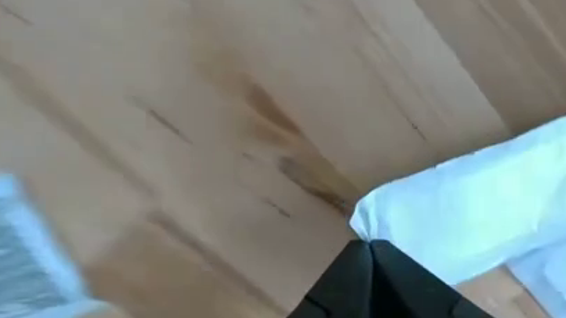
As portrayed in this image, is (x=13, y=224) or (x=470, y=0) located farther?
(x=13, y=224)

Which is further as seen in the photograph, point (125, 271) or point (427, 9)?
point (125, 271)

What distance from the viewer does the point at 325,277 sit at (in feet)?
0.269

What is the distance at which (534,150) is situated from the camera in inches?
4.68

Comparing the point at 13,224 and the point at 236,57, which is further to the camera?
the point at 13,224

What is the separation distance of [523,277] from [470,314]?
0.087 m

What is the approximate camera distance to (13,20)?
12.1cm

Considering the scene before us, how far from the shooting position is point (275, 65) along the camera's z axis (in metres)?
0.118

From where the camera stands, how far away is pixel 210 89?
122 mm

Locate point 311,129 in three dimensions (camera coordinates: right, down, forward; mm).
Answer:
(8, -8, 124)

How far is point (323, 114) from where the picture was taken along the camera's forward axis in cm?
12.2

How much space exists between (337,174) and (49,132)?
0.080 metres

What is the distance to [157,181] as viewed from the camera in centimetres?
13.3

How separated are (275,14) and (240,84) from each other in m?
0.020

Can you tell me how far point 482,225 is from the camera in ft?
0.417

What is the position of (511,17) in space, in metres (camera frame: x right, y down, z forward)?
(0.057, -0.035, 0.108)

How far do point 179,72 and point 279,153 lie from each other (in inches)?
1.32

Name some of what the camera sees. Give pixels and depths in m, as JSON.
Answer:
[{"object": "narrow white packet", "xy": [511, 200], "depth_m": 0.124}]
